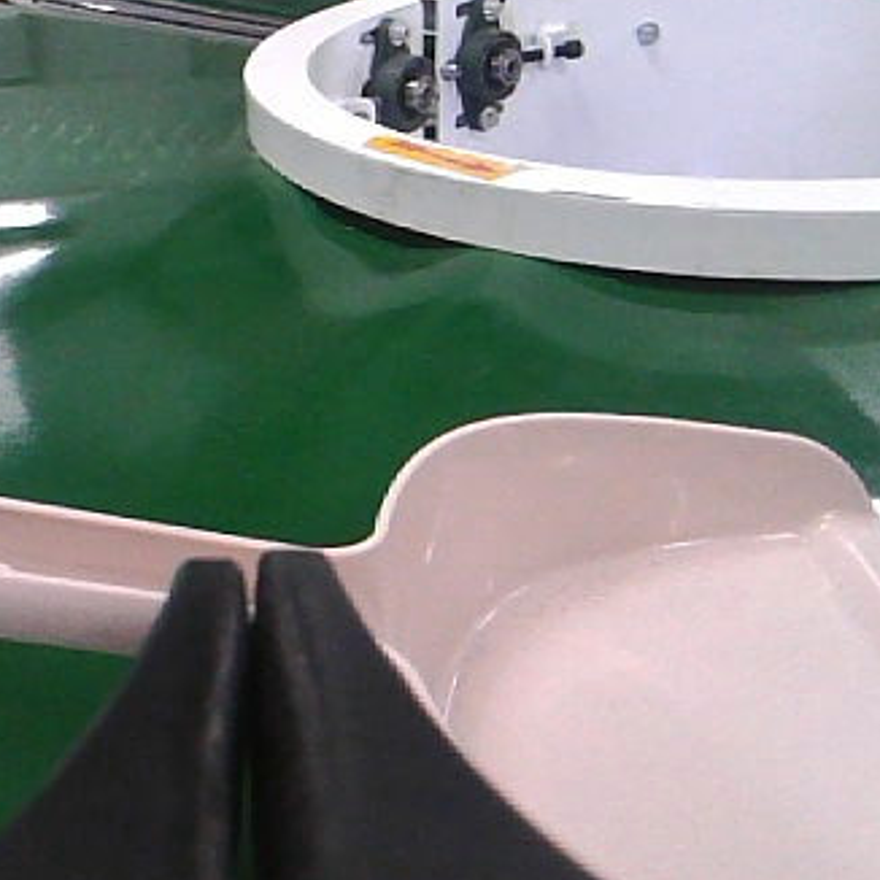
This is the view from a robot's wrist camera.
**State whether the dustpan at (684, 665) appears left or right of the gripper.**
Right

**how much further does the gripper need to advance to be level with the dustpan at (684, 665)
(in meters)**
Around 0.186 m

